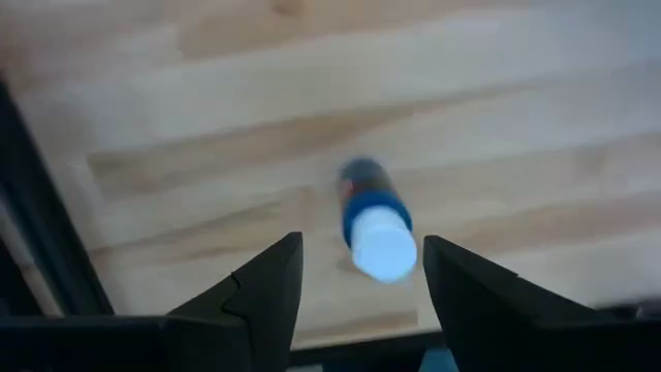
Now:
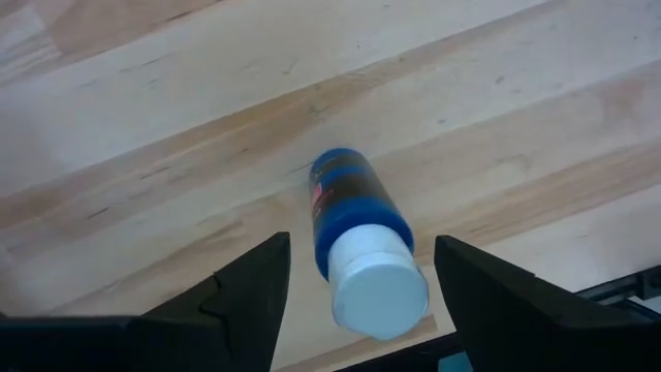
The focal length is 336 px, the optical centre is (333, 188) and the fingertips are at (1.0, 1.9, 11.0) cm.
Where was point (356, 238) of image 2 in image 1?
[372, 214]
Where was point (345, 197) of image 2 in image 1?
[366, 190]
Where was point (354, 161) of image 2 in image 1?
[375, 169]
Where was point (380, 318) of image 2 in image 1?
[381, 265]
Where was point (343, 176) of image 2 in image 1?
[367, 177]
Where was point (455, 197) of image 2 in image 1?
[448, 215]
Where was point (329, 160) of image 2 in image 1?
[356, 166]
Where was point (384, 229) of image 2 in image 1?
[392, 213]
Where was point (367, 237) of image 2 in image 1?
[380, 214]
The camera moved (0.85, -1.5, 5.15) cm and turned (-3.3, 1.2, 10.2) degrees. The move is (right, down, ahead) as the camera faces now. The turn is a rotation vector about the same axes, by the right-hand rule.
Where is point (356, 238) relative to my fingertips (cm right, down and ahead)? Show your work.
Same point in image 1: (372, 214)
Lens distortion: small
With the camera's turn undone = (372, 214) rotated by (3.3, -1.2, -10.2) degrees = (367, 188)
Parallax in y = 188 - 238 = -50 px
Pixels from centre = 188 - 188 = 0 px
Depth = (focal length * move down - pixels from centre * move ahead) / parallax = (336 * (-1.5) - 0 * 5.15) / (-50) = (-504 - 0) / (-50) = -504 / (-50) = 10.1 cm
Right of the camera = (x - centre x) * depth / focal length = (356 - 333) * 10.1 / 336 = 0.7 cm
Down from the camera = (y - centre y) * depth / focal length = (238 - 188) * 10.1 / 336 = 1.5 cm
From the fingertips = (right, down, depth) - fingertips = (0.7, 1.5, 10.1) - (1.0, 1.9, 11.0) = (-0.3, -0.4, -0.9) cm
Would the fingertips close on that exact spot? yes
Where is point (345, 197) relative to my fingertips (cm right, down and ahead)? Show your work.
Same point in image 1: (366, 190)
Lens distortion: small
With the camera's turn undone = (366, 190) rotated by (3.3, -1.2, -10.2) degrees = (357, 165)
Parallax in y = 165 - 197 = -32 px
Pixels from centre = 165 - 188 = -23 px
Depth = (focal length * move down - pixels from centre * move ahead) / parallax = (336 * (-1.5) - (-23) * 5.15) / (-32) = (-504 - (-118.45)) / (-32) = -385.55 / (-32) = 12.0 cm
Right of the camera = (x - centre x) * depth / focal length = (345 - 333) * 12.0 / 336 = 0.4 cm
Down from the camera = (y - centre y) * depth / focal length = (197 - 188) * 12.0 / 336 = 0.3 cm
From the fingertips = (right, down, depth) - fingertips = (0.4, 0.3, 12.0) - (1.0, 1.9, 11.0) = (-0.6, -1.6, 1.0) cm
Would the fingertips close on that exact spot? no
